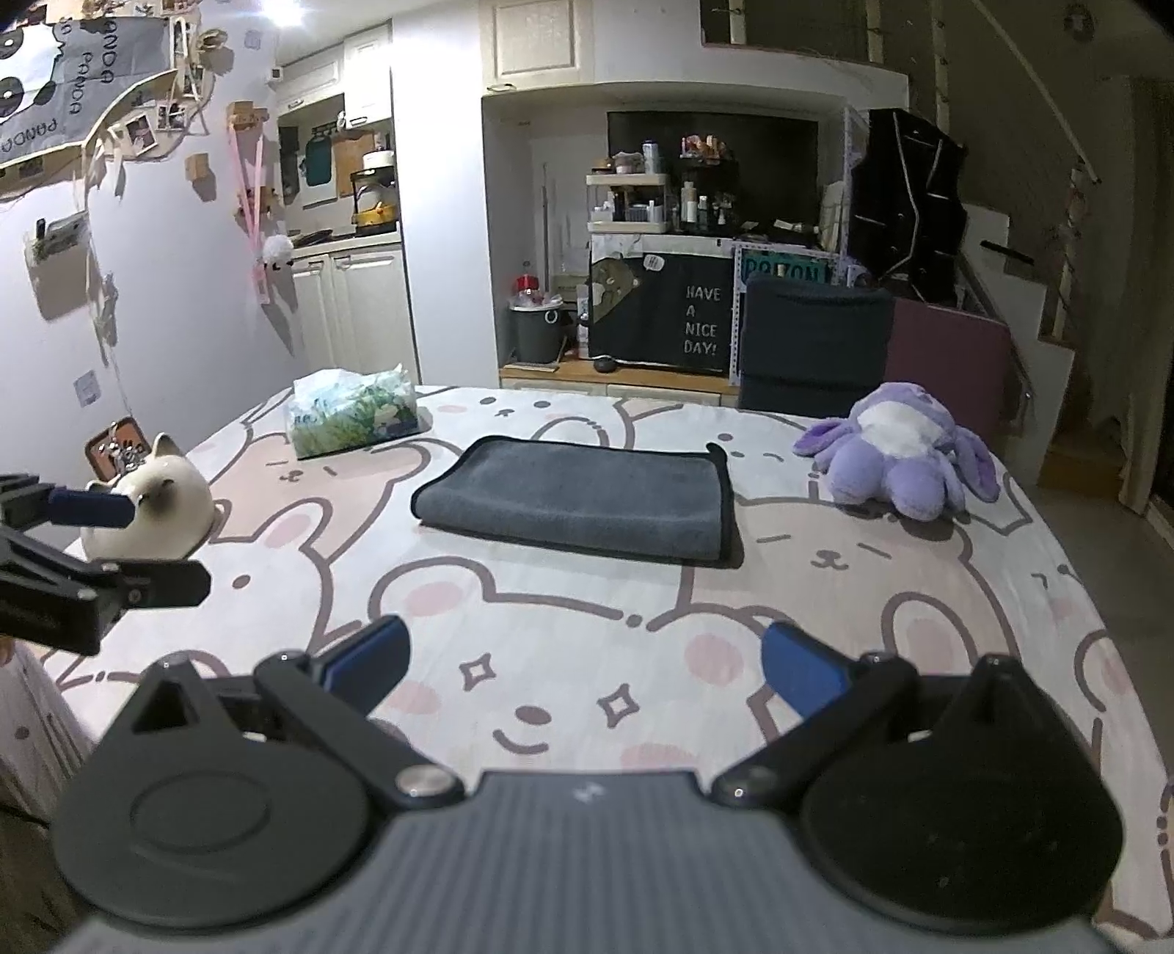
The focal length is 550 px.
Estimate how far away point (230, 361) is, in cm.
106.7
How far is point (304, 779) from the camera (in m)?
0.05
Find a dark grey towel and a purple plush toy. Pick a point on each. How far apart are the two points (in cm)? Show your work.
Dark grey towel: pixel (527, 492), depth ≈ 55.4 cm
Purple plush toy: pixel (899, 448), depth ≈ 50.7 cm
Difference in the image plane ≈ 39.1 cm
Depth difference = 55.4 - 50.7 = 4.7 cm
Distance = √(difference in the image plane² + depth difference²) = √(39.1² + 4.7²) = 39.4 cm
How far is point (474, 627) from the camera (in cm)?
41.2
